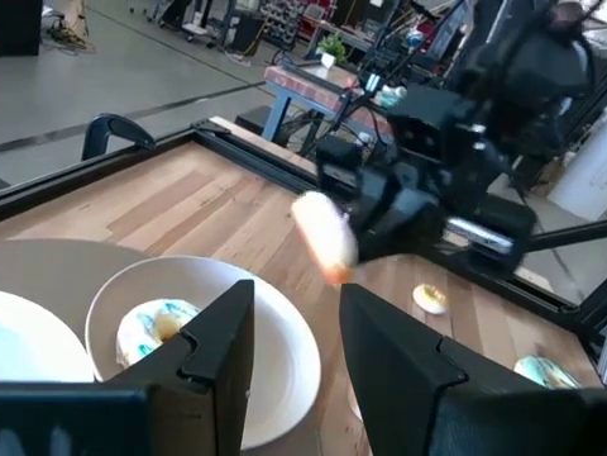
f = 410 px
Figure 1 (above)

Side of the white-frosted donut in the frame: left.
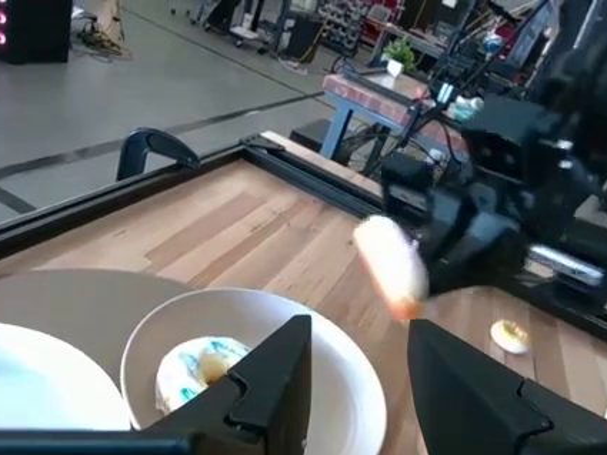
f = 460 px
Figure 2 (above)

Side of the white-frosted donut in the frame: left.
